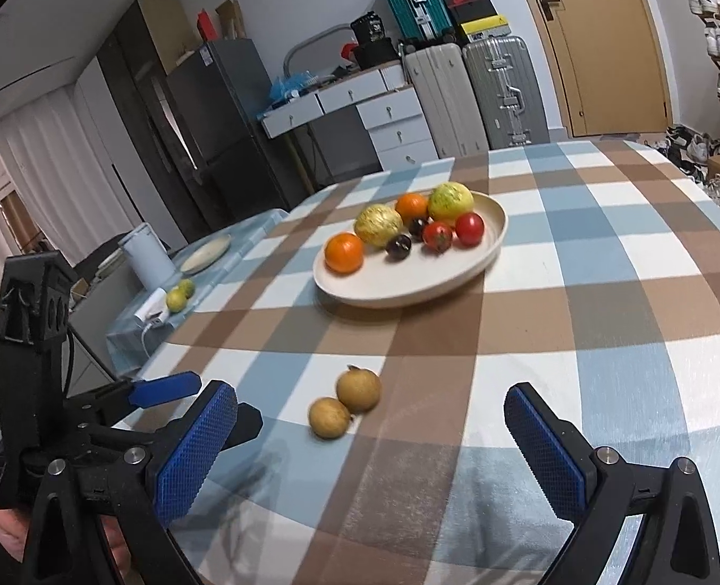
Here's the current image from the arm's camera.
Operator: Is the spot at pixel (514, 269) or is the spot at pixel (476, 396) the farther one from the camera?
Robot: The spot at pixel (514, 269).
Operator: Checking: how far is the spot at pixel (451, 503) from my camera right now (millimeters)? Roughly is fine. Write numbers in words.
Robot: One hundred thirty-one millimetres.
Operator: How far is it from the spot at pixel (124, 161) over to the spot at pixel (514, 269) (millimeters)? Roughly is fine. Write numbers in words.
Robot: Three thousand five hundred three millimetres.
